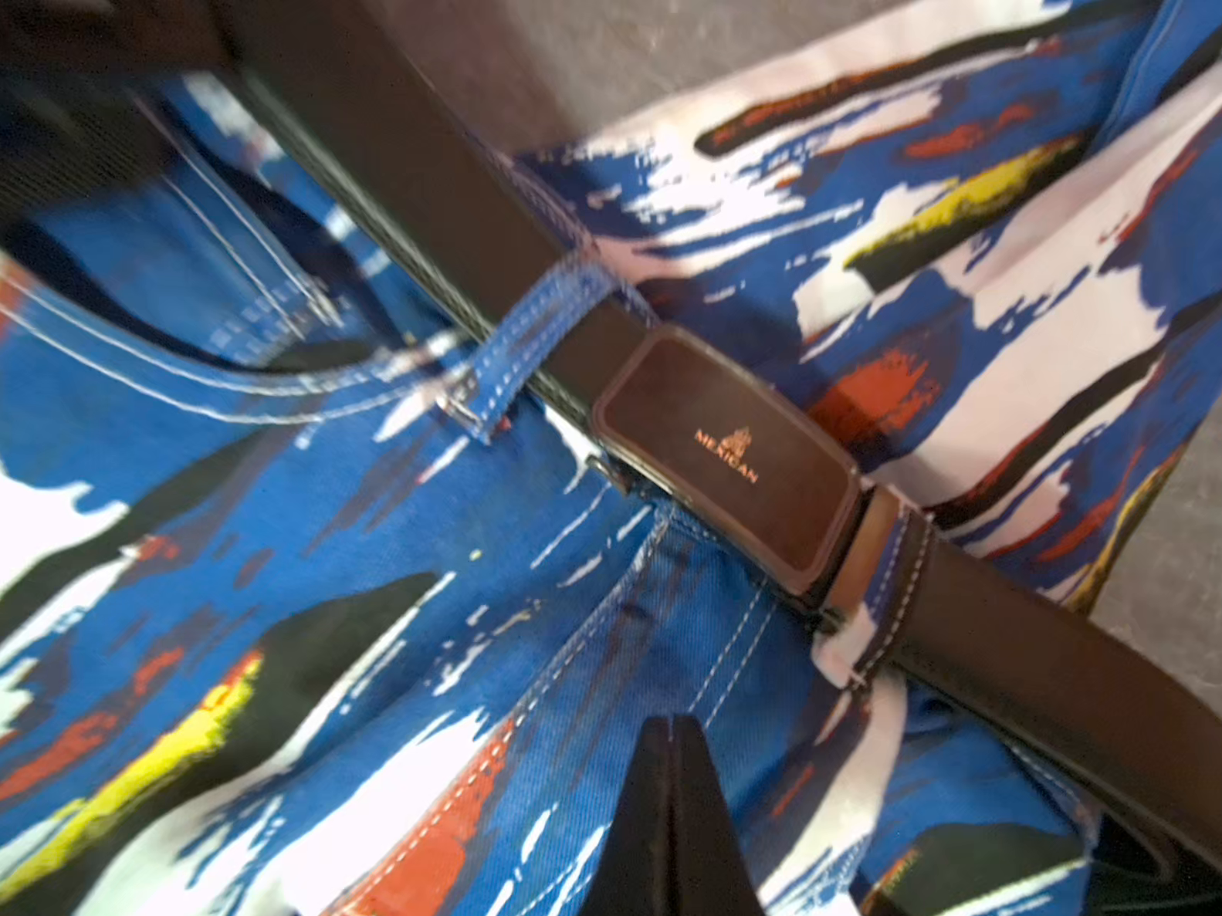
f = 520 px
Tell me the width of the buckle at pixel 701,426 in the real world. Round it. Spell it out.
four centimetres

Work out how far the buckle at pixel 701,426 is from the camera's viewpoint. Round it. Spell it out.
thirteen centimetres

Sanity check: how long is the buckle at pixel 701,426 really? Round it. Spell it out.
seven centimetres

